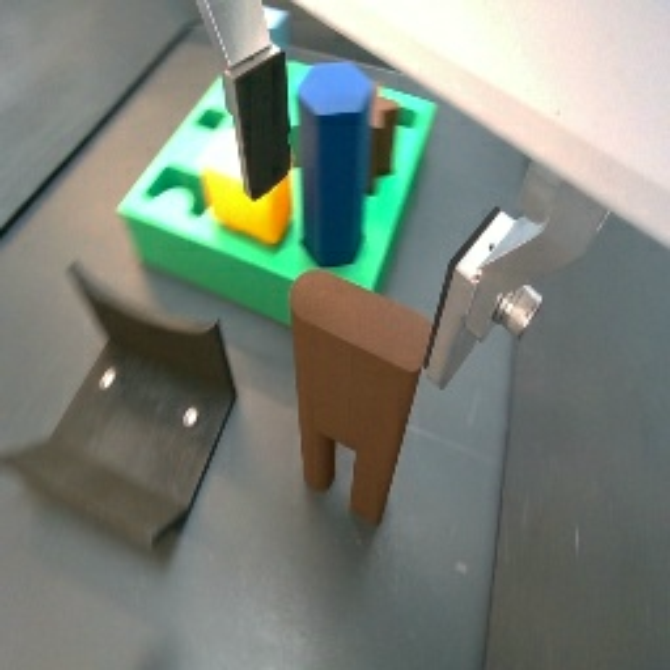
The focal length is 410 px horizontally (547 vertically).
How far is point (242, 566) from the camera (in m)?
0.273
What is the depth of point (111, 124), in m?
0.495
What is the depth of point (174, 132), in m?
0.488
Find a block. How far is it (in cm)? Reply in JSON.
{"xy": [336, 98], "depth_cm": 25.3}
